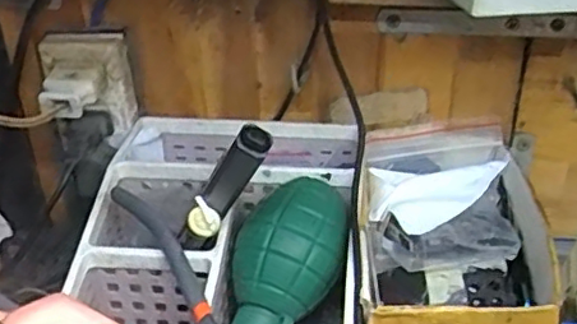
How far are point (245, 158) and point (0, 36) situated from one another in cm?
23.9

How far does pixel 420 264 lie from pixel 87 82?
0.22 metres

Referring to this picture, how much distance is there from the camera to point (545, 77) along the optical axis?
45.2 cm

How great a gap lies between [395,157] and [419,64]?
6.5 cm

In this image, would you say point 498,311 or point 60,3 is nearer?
point 498,311

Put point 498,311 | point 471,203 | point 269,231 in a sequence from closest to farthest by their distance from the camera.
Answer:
point 498,311
point 269,231
point 471,203

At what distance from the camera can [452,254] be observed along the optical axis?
421 millimetres

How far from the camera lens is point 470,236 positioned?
0.43 meters

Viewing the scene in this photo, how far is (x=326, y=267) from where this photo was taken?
379 mm

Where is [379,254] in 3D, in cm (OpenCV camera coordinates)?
(5.5, 5.6, 43.1)

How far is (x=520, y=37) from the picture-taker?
43.8 centimetres

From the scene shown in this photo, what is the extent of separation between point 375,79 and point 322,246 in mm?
145

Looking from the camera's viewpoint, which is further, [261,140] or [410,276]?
[410,276]

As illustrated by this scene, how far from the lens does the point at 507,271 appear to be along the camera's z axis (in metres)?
0.40

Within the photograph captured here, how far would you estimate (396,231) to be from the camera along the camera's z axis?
0.45m

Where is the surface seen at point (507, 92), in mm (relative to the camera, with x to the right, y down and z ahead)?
(146, -46, 474)

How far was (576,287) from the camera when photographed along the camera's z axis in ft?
1.42

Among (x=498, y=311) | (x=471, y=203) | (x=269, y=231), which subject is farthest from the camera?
(x=471, y=203)

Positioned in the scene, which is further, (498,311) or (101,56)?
(101,56)

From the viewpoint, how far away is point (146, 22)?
0.48 metres

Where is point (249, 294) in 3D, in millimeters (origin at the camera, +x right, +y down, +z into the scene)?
(-21, 70, 381)

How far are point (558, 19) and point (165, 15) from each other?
0.24 metres

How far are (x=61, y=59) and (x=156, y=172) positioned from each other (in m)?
0.09
